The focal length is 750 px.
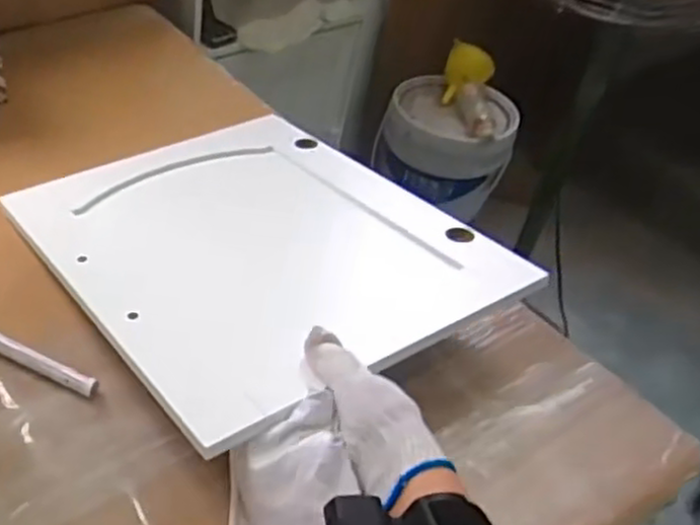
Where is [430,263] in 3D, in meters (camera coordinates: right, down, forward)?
(0.064, 0.002, 0.663)

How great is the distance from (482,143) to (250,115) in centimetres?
96.0

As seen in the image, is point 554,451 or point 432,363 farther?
point 432,363

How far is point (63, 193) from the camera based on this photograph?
70.8 centimetres

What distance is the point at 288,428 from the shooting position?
0.493 meters

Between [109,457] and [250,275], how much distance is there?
0.644 feet

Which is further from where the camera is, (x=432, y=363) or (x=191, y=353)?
(x=432, y=363)

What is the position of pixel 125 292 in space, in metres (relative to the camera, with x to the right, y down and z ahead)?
(-0.188, 0.025, 0.600)

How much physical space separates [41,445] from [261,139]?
0.431 meters

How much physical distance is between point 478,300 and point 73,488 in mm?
343

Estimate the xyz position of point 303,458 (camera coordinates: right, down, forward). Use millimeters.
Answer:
(-31, 125, 471)

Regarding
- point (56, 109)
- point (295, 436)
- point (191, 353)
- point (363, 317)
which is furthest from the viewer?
point (56, 109)

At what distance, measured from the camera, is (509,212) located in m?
1.794

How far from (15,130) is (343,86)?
2.444 feet

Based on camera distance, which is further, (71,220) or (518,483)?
(71,220)

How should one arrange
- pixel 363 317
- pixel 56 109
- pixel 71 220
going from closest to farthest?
1. pixel 363 317
2. pixel 71 220
3. pixel 56 109

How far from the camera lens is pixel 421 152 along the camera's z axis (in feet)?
6.003

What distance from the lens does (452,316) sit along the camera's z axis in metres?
0.604

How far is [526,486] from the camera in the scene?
0.586m

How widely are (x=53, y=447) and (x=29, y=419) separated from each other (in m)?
0.032

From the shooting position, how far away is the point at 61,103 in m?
0.864

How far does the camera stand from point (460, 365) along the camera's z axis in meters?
0.648

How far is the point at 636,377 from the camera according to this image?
174.1cm
